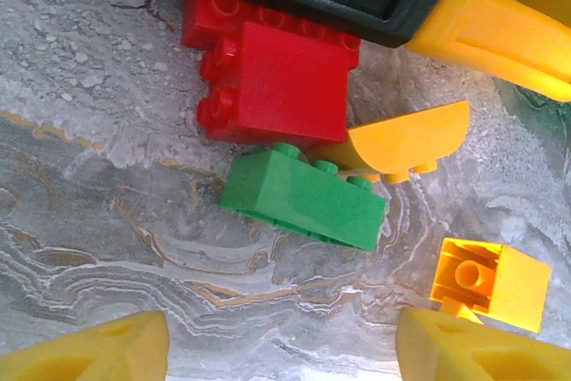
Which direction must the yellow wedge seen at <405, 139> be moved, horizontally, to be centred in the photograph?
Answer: Left
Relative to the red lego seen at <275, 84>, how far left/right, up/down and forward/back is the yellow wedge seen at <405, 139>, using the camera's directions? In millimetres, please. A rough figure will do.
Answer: 47 mm to the right, 14 mm down, 23 mm forward
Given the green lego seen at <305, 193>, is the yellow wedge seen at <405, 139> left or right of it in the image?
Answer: Right
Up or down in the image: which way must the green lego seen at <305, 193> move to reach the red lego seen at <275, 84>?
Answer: Up
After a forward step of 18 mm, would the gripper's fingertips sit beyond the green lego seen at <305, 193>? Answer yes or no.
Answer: No
